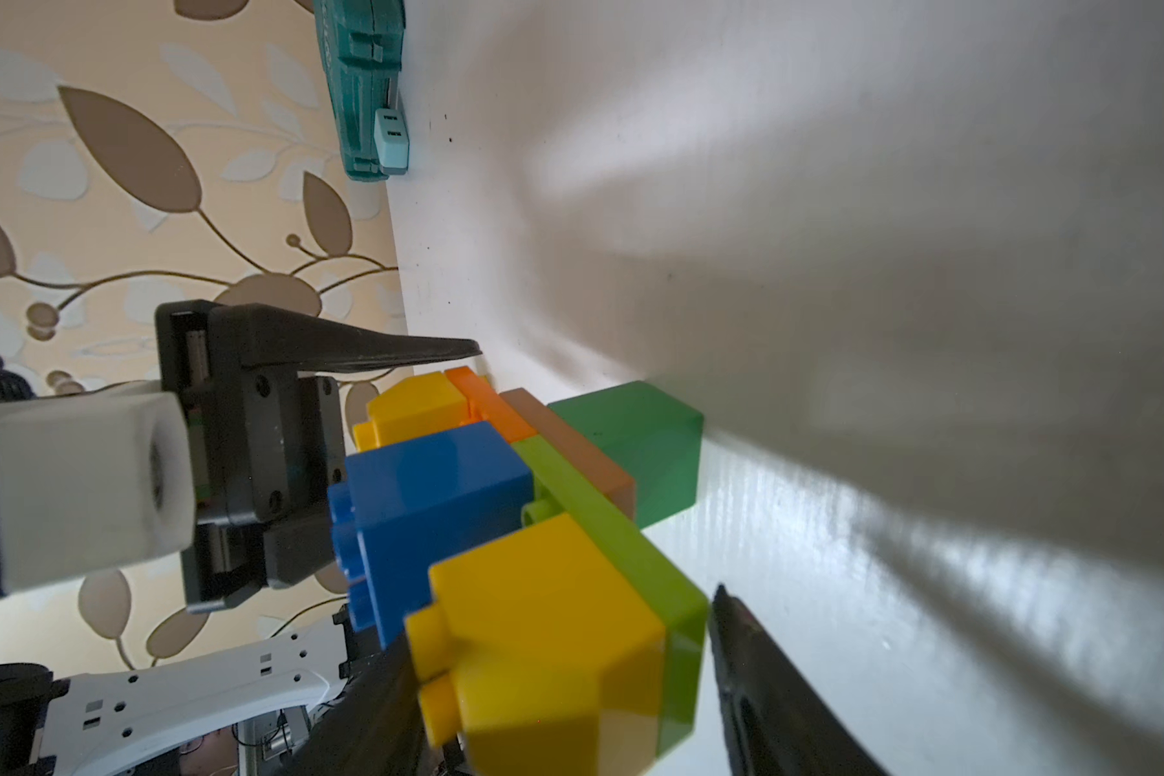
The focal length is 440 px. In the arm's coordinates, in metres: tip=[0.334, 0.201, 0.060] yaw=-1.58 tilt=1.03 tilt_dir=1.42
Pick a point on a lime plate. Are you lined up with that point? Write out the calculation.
Lime plate: at (605, 531)
Going straight down, the gripper lands at: (748, 538)
Error right in the image: about 0.004 m
Error up in the image: about 0.025 m
Image right, in the arm's axes = (cos(yaw), sin(yaw)) = (cos(-1.58), sin(-1.58)) = (-0.009, -1.000)
Image up, in the arm's axes = (-sin(yaw), cos(yaw)) = (1.000, -0.009)
Move = error right * image right + error up * image up = 0.004 * (-0.009, -1.000) + 0.025 * (1.000, -0.009) = (0.025, -0.004) m
Goal = tip + move = (0.334, 0.201) + (0.025, -0.004) = (0.359, 0.197) m
Length of the move = sqrt(0.025^2 + (-0.004)^2) = 0.025 m
Lined up (within 0.02 m)? 0.025 >= 0.02, so no
